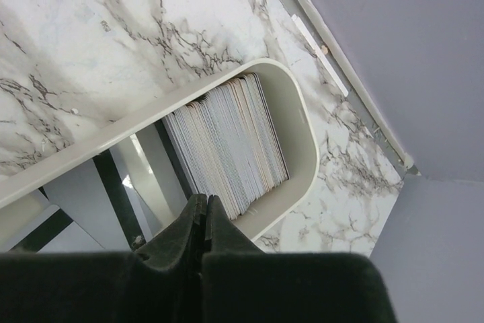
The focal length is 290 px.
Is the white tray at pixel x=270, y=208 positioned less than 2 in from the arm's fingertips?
No.

